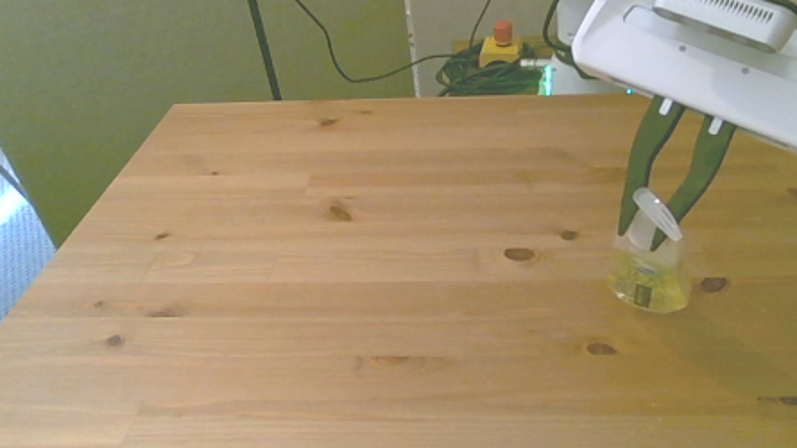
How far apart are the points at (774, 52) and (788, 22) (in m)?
0.022
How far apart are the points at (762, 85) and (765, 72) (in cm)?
0.9
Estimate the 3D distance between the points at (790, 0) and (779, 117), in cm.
7.6
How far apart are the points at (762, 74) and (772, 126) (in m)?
0.036
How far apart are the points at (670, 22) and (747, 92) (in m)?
0.074
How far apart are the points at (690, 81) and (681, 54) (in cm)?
2.1
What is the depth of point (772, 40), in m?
0.464
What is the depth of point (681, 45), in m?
0.487
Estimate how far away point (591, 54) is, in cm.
51.2
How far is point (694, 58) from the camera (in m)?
0.481
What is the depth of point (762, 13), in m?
0.464
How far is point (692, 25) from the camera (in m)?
0.489
